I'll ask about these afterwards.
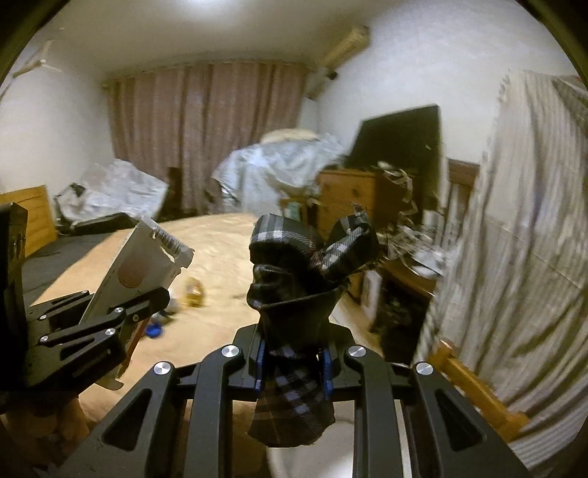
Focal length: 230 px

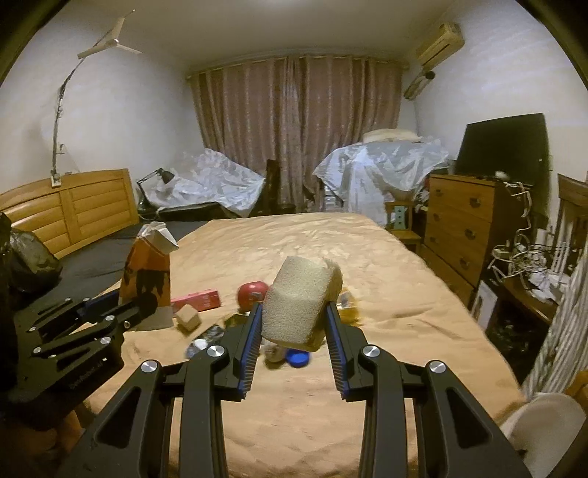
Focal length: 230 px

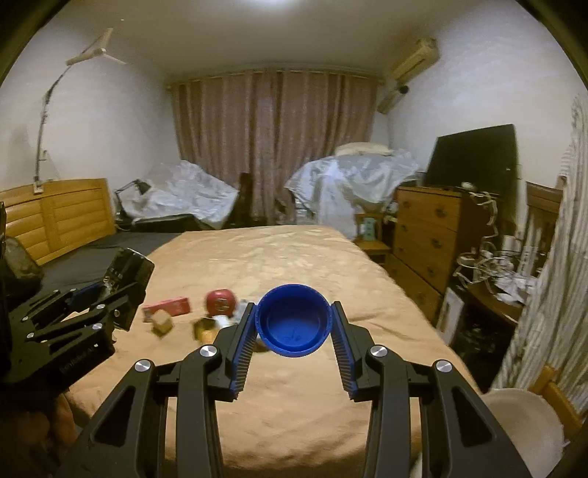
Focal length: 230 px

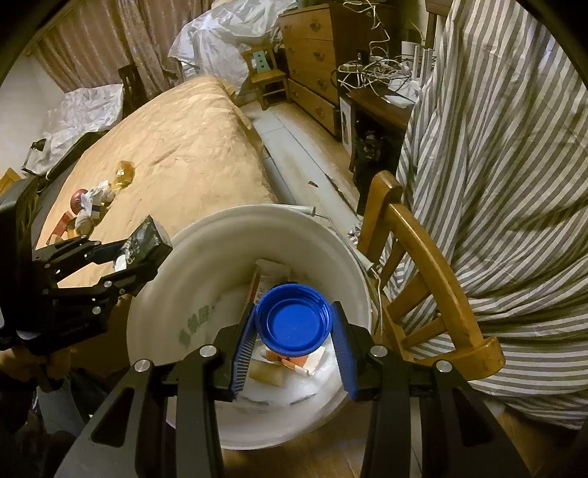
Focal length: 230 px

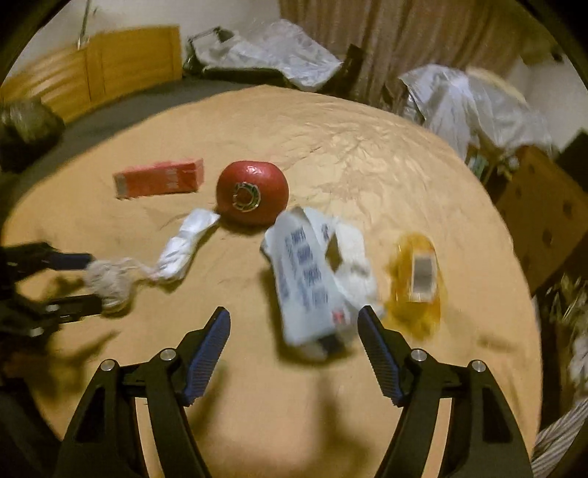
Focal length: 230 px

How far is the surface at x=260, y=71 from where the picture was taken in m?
1.212 m
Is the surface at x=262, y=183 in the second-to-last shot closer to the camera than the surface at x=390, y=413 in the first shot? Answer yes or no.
No
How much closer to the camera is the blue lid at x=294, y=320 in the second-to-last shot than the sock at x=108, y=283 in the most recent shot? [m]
0.022 m
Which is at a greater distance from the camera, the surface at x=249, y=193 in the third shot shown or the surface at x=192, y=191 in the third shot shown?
The surface at x=249, y=193 in the third shot shown
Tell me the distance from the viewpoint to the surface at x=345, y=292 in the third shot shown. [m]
0.627 m
